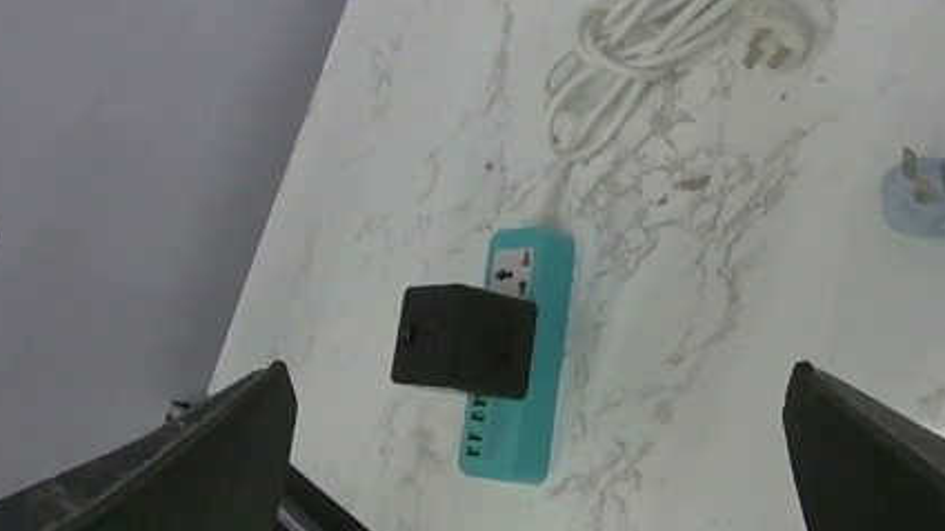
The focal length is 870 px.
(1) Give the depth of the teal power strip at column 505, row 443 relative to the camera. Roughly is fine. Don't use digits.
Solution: Five hundred twenty-four millimetres
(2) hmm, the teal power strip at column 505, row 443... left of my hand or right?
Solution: Left
